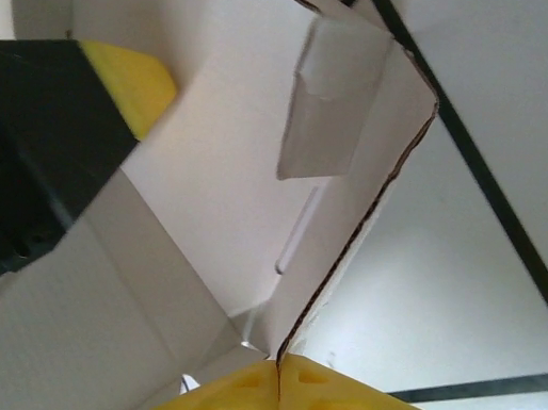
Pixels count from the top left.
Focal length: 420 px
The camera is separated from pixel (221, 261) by 169 mm.
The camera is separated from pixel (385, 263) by 115 mm.
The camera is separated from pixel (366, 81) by 104 mm.
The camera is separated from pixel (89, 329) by 160 mm.
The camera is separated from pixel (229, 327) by 166 mm.
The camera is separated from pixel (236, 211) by 159 mm.
